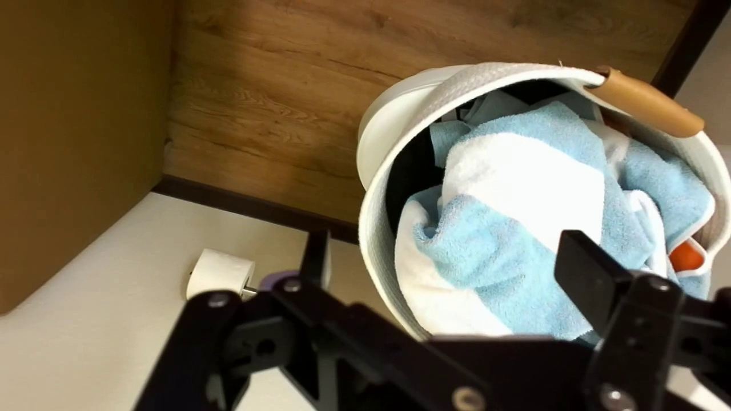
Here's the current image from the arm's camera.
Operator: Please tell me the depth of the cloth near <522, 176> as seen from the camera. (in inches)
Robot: Estimated at 16.9 in.
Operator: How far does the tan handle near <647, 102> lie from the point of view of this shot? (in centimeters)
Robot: About 40.9 cm.
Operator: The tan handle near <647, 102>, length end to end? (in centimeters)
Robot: Approximately 11.0 cm.
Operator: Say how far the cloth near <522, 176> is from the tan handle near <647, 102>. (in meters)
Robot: I get 0.136 m.
